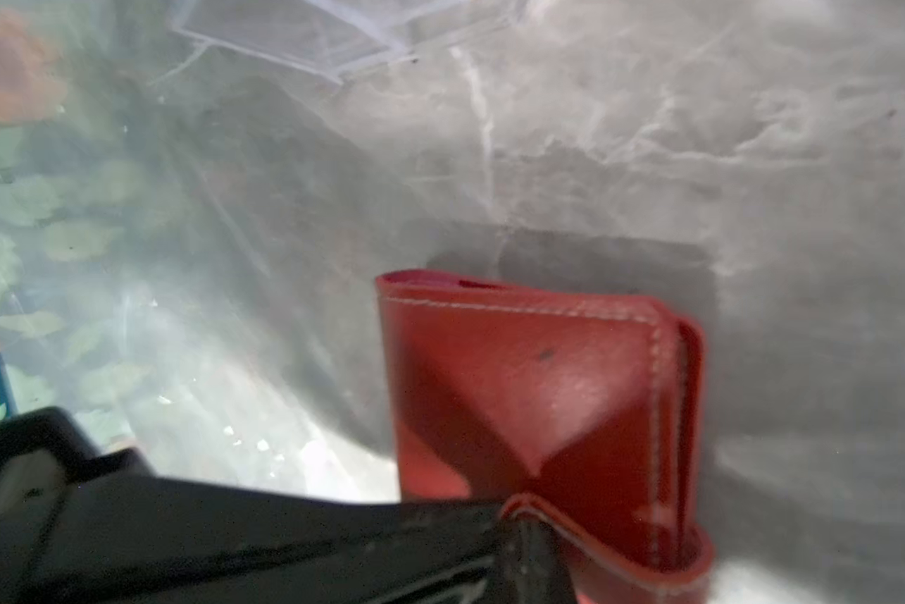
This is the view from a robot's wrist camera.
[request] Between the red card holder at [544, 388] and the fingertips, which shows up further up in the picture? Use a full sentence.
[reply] The red card holder at [544, 388] is further up in the picture.
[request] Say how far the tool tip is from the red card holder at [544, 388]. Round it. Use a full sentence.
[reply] Right now, the red card holder at [544, 388] is 3 cm from the gripper tips.
